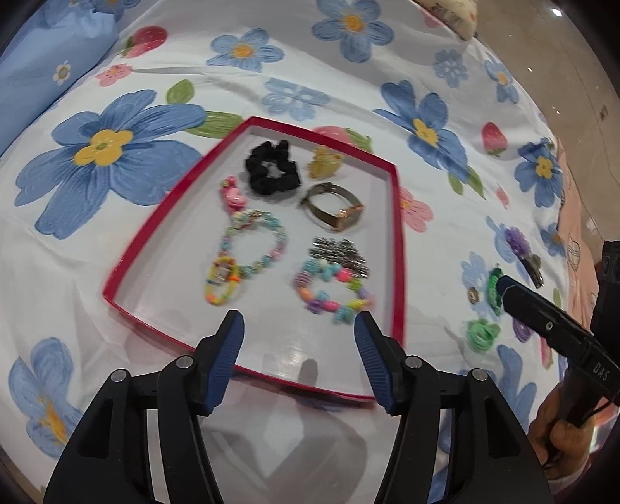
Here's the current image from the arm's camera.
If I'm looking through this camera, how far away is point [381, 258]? around 229 millimetres
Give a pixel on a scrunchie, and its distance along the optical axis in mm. [271, 172], 247 millimetres
